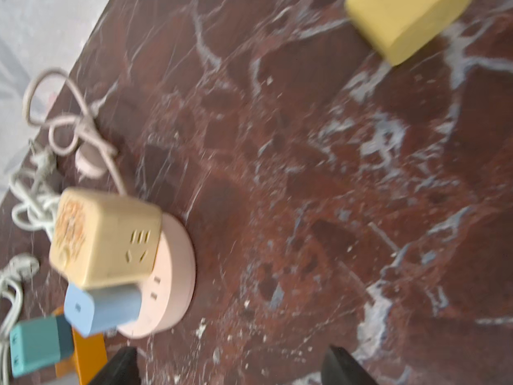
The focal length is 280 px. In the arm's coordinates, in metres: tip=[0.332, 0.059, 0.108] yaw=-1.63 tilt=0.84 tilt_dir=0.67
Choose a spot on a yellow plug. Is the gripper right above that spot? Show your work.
Yellow plug: pixel (108, 227)
Where the gripper would land: (326, 304)
Offset right in the picture ≈ -0.119 m
Offset up in the picture ≈ 0.044 m
Picture right, in the arm's axes = (cos(yaw), sin(yaw)) = (cos(-1.63), sin(-1.63)) = (-0.059, -0.998)
Picture up, in the arm's axes = (-sin(yaw), cos(yaw)) = (0.998, -0.059)
Move = offset right · picture right + offset up · picture up = -0.119 · (-0.059, -0.998) + 0.044 · (0.998, -0.059) = (0.051, 0.116) m
New position = tip + move = (0.332, 0.059) + (0.051, 0.116) = (0.383, 0.175) m
Distance to move = √(0.051² + 0.116²) = 0.127 m
Lined up (within 0.02 m)? 0.127 ≥ 0.02, so no
